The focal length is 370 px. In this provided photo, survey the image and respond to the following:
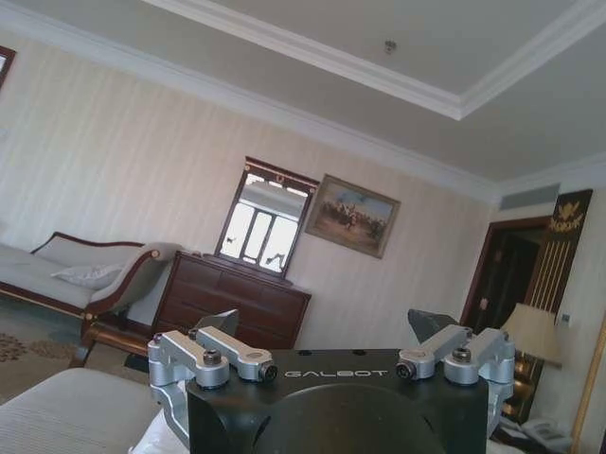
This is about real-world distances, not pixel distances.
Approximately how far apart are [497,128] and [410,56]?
86.7 cm

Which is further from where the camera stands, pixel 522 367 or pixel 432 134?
pixel 432 134

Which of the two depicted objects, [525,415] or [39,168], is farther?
[39,168]

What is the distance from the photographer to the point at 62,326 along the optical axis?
2.823 metres

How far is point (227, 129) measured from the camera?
137.32 inches

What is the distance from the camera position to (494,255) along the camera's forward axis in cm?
350.7

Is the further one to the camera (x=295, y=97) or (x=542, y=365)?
(x=295, y=97)

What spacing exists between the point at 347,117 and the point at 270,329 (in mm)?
1968

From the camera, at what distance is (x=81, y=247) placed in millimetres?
3232

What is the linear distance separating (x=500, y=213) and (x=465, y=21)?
2.109 meters

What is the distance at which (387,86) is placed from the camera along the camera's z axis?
8.871 ft

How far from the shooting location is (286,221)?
350.2 cm

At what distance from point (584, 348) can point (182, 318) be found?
2.794m

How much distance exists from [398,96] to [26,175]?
3.228 meters

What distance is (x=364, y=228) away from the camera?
140.73 inches

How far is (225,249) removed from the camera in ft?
11.264

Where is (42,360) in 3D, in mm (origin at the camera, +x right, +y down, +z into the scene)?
(-1595, 790, 2252)

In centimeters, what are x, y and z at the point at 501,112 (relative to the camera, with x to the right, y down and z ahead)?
(132.6, -80.3, 249.1)

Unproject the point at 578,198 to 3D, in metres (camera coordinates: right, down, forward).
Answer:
(1.988, -0.241, 2.683)

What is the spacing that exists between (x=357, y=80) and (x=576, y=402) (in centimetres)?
250.1

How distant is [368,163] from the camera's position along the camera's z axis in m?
3.602
